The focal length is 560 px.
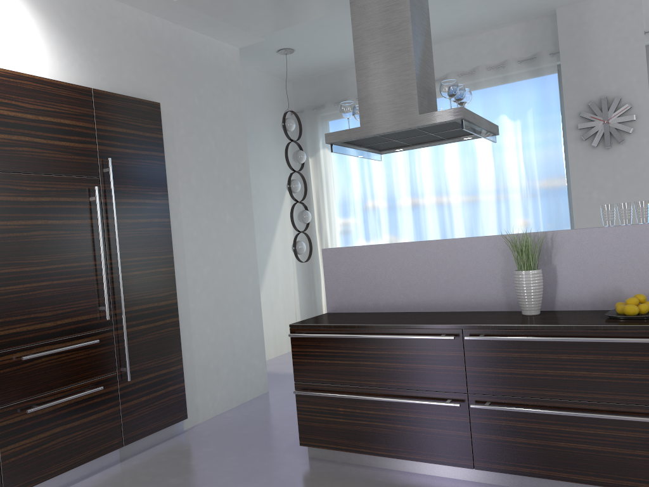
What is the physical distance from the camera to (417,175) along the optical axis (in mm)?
6663

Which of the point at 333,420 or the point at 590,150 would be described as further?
the point at 590,150

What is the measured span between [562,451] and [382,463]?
1029mm

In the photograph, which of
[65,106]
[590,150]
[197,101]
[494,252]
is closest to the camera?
[494,252]

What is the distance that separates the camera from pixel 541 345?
108 inches

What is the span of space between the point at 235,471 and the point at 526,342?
74.9 inches

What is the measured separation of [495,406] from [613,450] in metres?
0.55

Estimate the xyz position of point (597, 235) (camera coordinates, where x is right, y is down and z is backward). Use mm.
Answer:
(1469, -43, -3027)

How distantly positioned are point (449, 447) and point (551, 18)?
4789 millimetres

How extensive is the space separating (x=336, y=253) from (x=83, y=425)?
194 cm

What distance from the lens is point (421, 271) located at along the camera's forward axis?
11.6ft

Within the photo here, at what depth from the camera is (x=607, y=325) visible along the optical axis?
2597 mm

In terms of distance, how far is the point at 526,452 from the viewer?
9.22ft

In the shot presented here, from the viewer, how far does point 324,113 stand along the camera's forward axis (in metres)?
7.23

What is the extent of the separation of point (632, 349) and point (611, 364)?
116 mm

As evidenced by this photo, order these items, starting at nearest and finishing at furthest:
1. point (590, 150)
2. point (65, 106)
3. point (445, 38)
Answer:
1. point (65, 106)
2. point (590, 150)
3. point (445, 38)

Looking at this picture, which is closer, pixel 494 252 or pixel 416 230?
pixel 494 252

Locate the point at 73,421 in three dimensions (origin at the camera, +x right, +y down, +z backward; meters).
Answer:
(-1.54, 1.09, -3.45)

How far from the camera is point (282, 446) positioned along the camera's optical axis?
12.4ft

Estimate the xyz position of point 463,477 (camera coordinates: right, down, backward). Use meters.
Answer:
(0.75, 1.26, -3.04)

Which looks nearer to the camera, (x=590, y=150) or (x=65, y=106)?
(x=65, y=106)

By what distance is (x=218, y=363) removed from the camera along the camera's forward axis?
469 cm

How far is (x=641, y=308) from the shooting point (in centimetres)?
272
